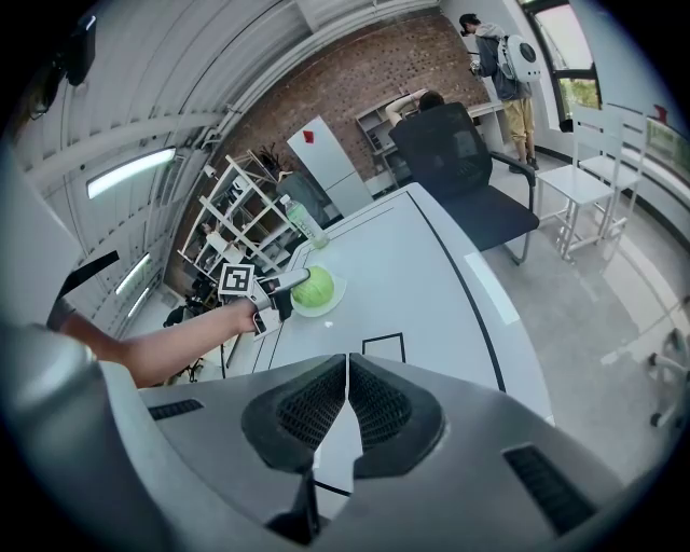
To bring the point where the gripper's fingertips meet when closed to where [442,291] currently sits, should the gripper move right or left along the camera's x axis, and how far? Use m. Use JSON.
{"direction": "right", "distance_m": 0.150}

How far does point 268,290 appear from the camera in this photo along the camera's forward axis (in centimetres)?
31.6

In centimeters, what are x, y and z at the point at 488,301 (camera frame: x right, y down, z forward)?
(18.2, 3.2, 16.8)

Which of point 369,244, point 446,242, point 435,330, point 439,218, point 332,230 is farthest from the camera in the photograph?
point 332,230

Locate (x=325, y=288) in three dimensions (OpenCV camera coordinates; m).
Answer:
(-0.047, 0.026, 0.349)

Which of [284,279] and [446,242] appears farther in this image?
[284,279]

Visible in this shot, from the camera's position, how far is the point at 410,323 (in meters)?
0.223

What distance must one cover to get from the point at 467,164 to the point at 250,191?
2.789m

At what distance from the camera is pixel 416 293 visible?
0.815ft

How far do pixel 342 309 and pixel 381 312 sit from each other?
0.087 m

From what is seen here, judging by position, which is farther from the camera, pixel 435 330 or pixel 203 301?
pixel 203 301

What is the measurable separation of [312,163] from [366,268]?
2.119 metres

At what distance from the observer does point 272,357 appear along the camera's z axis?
34.2 cm

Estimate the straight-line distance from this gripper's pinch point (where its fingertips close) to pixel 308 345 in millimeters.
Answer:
232

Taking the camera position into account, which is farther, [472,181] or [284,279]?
[472,181]

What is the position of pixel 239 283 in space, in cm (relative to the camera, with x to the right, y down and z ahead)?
(-21.0, 1.3, 28.5)

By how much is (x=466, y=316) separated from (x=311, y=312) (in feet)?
0.960

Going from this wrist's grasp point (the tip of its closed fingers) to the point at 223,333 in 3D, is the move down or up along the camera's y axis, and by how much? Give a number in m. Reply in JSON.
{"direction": "down", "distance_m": 0.061}

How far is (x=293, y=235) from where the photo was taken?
7.628 feet

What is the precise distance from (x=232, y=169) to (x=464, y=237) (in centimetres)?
287.0

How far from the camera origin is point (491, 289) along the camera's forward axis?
0.572ft

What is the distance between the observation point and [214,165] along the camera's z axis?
7.130ft

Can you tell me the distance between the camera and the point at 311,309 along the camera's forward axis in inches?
14.02

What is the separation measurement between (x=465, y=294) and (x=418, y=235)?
0.579ft

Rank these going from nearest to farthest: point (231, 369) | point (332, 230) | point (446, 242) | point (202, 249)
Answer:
point (446, 242) < point (332, 230) < point (231, 369) < point (202, 249)

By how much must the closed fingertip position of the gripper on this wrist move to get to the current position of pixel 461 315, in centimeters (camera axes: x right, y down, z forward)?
(15.7, -0.2, 7.7)

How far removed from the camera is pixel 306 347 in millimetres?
309
